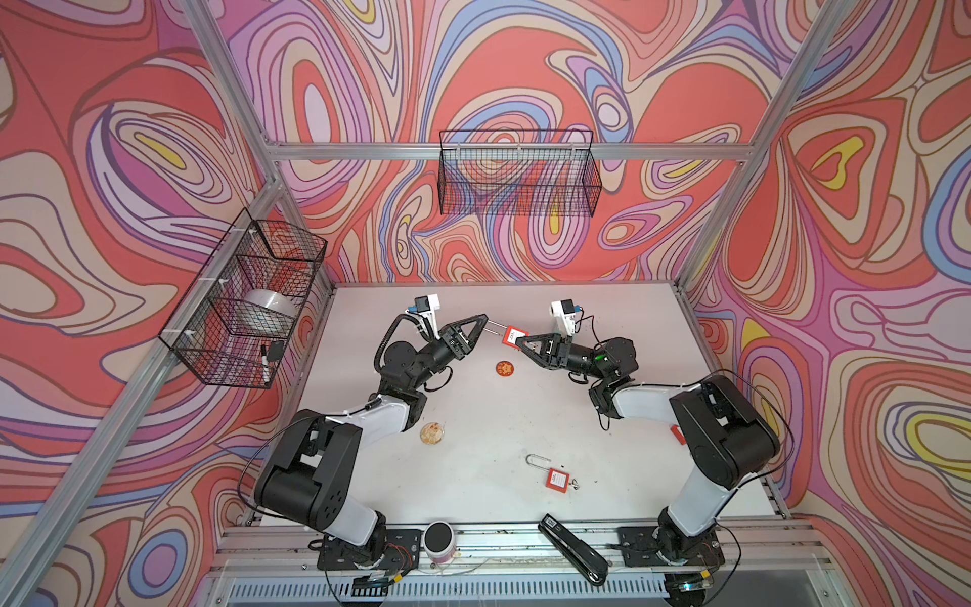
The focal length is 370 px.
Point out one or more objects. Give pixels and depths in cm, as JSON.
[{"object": "side black wire basket", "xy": [230, 329], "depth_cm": 75.5}, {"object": "black stapler tool", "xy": [591, 566], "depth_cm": 67.6}, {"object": "beige round badge", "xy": [431, 433], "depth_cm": 89.8}, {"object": "red star badge", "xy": [505, 369], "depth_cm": 102.3}, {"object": "round black white speaker", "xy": [438, 536], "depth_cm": 71.4}, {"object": "back black wire basket", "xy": [541, 173], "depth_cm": 100.4}]
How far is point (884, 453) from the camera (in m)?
0.631
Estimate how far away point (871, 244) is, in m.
0.653
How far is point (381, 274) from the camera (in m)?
1.244
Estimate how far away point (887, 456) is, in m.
0.628
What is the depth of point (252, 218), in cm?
82.7
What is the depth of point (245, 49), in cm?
76.7
